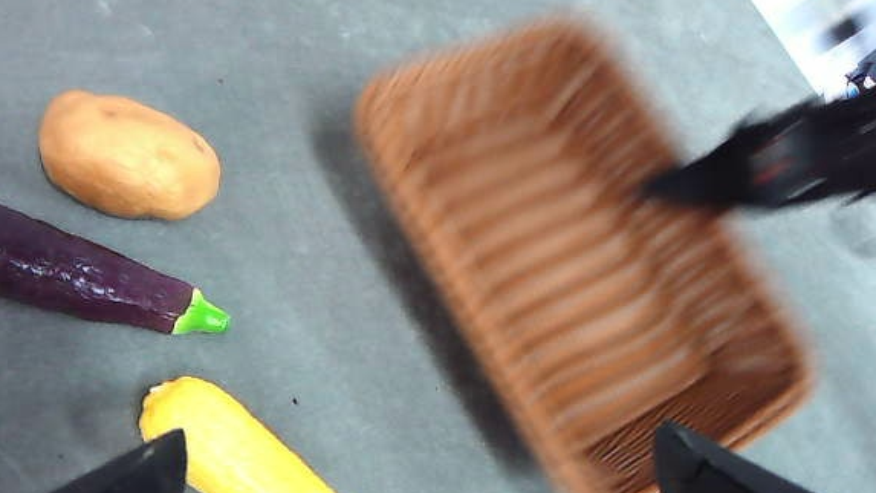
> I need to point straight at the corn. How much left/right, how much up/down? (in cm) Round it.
Move 8 cm left and 11 cm down.
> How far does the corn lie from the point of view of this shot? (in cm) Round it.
Maybe 32 cm.
